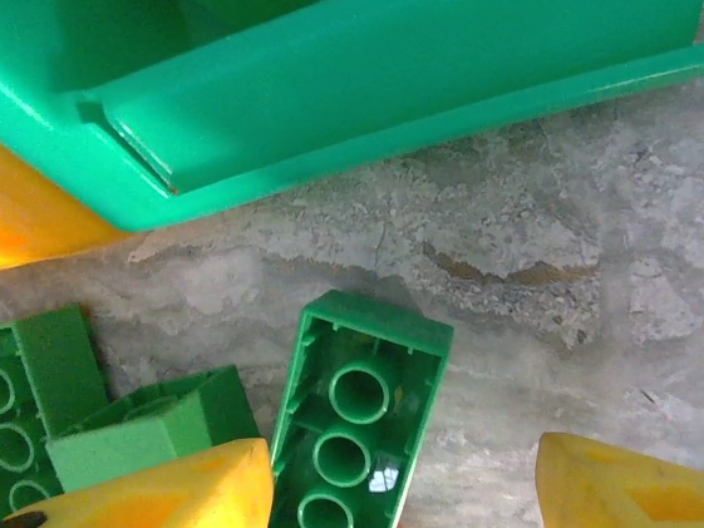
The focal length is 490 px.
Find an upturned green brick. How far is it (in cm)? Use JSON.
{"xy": [354, 439], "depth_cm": 10.5}
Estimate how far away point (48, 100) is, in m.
0.07
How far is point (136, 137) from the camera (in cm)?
7.8
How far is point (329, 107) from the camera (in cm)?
7.7
